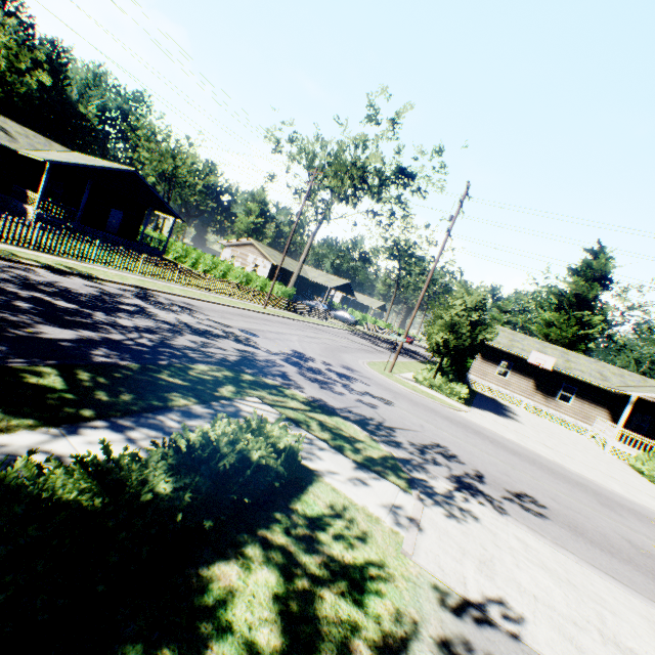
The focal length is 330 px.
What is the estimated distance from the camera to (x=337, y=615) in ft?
11.4

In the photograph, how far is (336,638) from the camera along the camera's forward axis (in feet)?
10.6

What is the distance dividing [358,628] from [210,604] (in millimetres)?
1565

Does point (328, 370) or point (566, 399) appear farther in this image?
point (566, 399)

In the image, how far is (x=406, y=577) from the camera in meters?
4.38

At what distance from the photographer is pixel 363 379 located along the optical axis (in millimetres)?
15648

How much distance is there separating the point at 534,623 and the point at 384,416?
6823mm

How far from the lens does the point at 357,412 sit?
34.0ft

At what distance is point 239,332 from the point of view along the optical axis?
15.1 metres

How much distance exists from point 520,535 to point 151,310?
13.3 m

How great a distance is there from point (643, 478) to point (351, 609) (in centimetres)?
2450

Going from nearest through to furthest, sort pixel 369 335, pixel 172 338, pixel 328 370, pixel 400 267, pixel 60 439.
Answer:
pixel 60 439, pixel 172 338, pixel 328 370, pixel 369 335, pixel 400 267

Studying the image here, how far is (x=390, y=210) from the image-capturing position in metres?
32.7

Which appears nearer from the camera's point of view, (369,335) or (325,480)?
(325,480)

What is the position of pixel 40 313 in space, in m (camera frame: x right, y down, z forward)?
(-7.22, -0.35, 8.23)

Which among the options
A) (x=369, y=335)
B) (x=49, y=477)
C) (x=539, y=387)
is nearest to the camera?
(x=49, y=477)

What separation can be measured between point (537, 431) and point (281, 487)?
21.5m

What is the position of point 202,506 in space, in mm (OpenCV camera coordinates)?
(-1412, 2012, 3689)

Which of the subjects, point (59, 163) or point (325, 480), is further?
point (59, 163)

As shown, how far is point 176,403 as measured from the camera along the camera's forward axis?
247 inches

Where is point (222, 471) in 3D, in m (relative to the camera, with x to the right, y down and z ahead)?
(-1.37, 1.87, 4.27)

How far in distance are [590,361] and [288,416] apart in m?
33.8

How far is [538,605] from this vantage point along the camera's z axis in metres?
4.80
